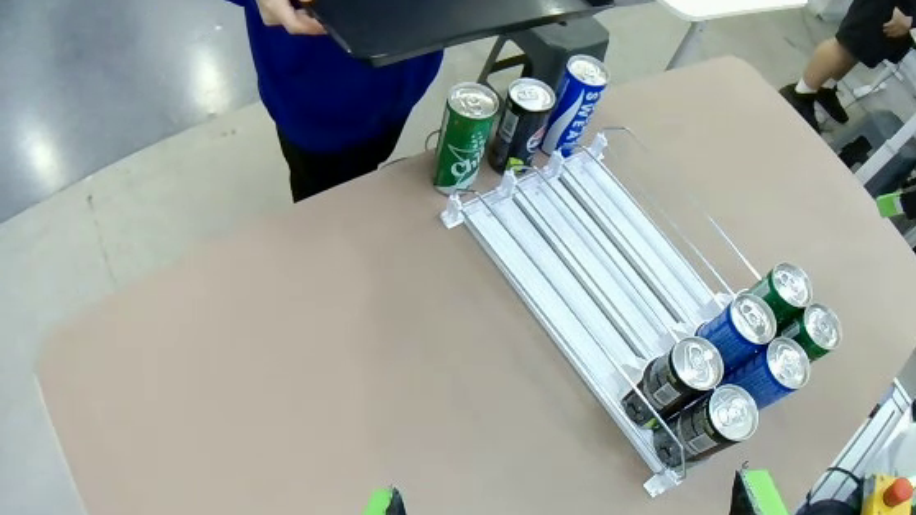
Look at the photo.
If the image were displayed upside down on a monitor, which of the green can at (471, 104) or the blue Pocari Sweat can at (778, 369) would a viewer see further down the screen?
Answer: the green can
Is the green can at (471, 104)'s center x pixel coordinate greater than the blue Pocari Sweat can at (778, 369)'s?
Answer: no
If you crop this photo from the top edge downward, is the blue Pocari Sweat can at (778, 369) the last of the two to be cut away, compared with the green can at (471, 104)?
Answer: yes
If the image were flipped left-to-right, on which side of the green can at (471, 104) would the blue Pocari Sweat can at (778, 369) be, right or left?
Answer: left
